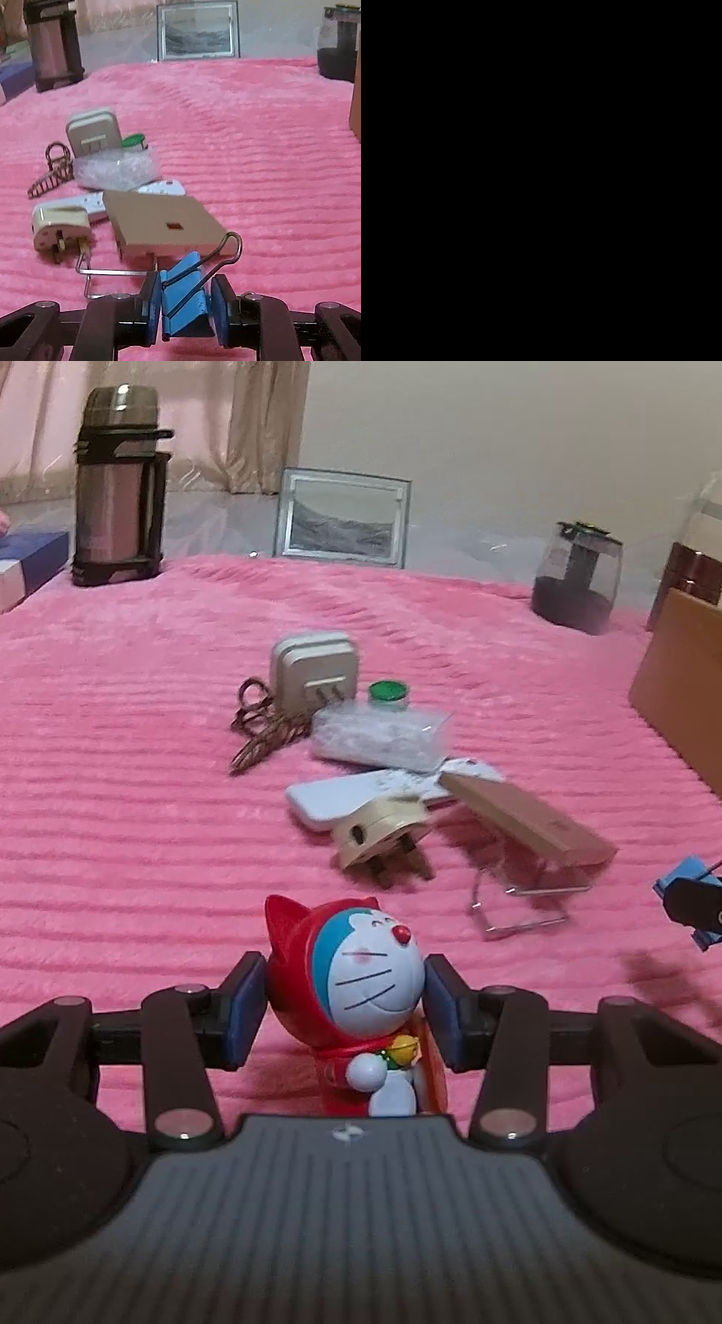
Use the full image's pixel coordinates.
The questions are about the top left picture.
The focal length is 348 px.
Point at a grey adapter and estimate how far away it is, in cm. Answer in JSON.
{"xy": [94, 131], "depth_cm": 39.4}
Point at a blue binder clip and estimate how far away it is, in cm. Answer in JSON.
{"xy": [184, 295], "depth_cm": 13.9}
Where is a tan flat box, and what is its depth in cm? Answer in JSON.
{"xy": [161, 224], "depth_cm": 25.9}
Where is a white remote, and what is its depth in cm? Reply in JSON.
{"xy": [94, 202], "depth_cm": 31.3}
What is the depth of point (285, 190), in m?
0.321
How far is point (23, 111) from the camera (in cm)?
64.5
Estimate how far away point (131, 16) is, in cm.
200.6
